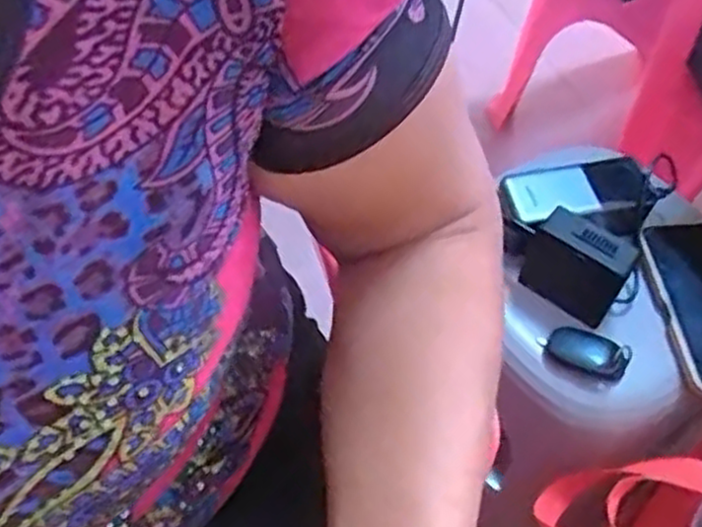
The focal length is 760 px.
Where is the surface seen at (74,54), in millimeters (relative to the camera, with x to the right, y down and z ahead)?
(-65, -49, 183)

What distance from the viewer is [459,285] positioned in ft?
0.99

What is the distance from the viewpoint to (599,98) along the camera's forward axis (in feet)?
3.70

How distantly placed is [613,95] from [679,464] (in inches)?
28.57

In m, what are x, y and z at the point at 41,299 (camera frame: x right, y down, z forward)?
(-0.082, 0.010, 0.205)

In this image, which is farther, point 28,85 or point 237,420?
point 237,420

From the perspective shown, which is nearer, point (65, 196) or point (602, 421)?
point (65, 196)

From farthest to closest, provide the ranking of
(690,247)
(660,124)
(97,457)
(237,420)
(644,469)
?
(660,124) → (690,247) → (644,469) → (237,420) → (97,457)

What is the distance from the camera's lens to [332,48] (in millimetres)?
221

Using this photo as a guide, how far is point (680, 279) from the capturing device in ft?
2.03

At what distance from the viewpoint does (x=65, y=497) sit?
236mm

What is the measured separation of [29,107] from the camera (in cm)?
18.1

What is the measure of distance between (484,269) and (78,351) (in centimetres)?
16.2

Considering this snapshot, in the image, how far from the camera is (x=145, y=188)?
0.681 ft

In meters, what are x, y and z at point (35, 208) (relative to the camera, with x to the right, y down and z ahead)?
(-0.079, -0.014, 0.194)

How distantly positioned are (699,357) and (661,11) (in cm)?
38.2

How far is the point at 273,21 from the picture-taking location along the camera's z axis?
0.21 m

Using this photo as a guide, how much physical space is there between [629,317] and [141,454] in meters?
0.48

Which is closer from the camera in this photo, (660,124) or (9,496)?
(9,496)

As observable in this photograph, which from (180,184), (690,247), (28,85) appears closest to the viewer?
(28,85)

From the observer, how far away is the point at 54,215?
19.7 centimetres

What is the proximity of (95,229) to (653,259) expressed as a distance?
20.98 inches

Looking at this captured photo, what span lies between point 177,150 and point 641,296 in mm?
503
